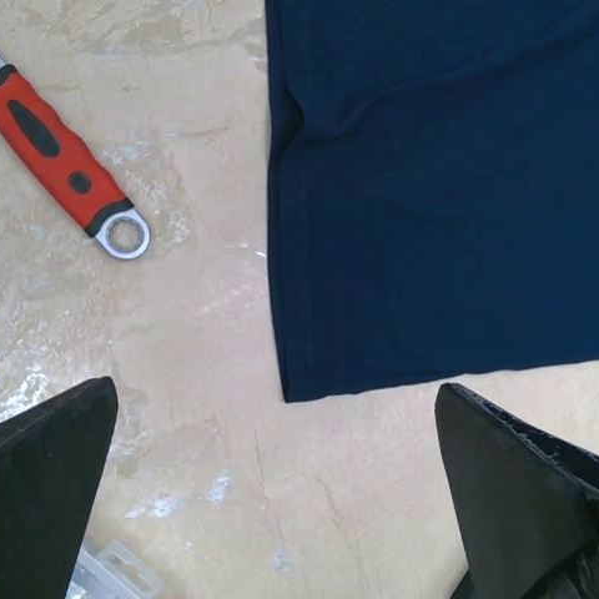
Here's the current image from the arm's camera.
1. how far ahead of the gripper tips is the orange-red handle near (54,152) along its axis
0.200 m
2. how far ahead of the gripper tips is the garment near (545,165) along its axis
0.290 m
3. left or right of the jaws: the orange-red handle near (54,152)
left
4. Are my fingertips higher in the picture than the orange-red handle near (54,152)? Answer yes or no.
no
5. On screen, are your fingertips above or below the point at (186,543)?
above
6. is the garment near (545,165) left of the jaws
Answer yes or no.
no
